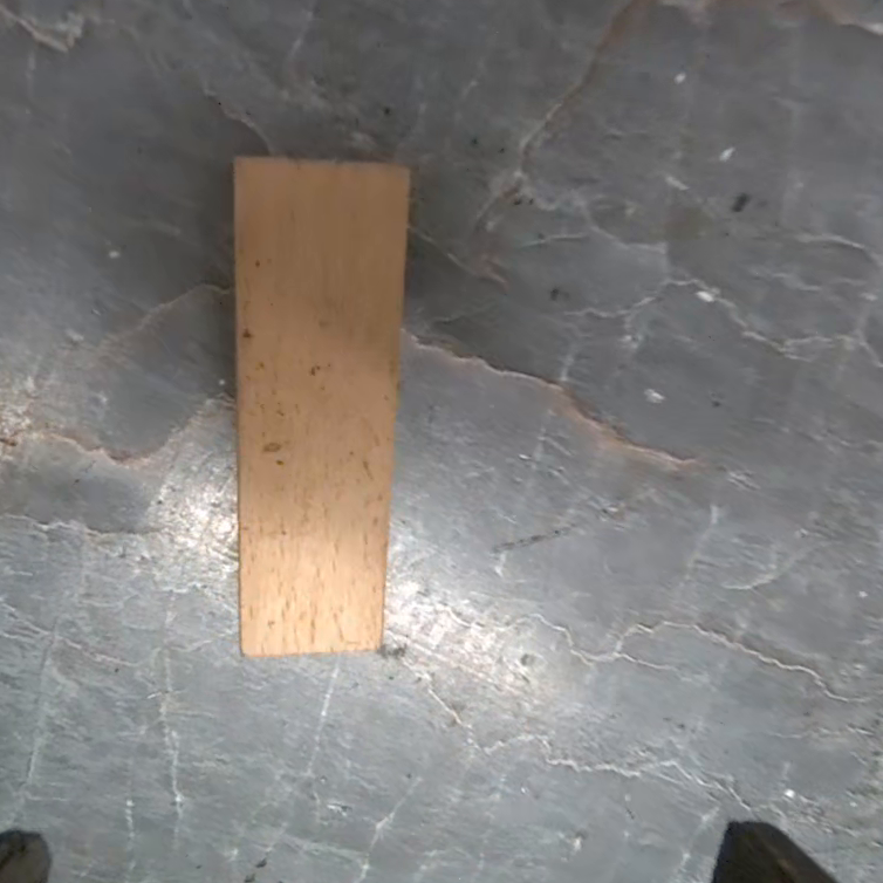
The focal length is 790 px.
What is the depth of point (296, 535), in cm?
12.7
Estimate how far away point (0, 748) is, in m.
0.149
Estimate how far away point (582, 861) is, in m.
0.182
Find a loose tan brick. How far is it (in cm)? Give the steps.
Position in the image: (317, 405)
Opposite edges: (321, 161), (321, 654)
Size in the image = 654 - 161 = 493 px
Real size ≈ 7.5 cm
Distance from the camera = focal length × real size / size in the image = 790 × 7.5 / 493 = 12.0 cm
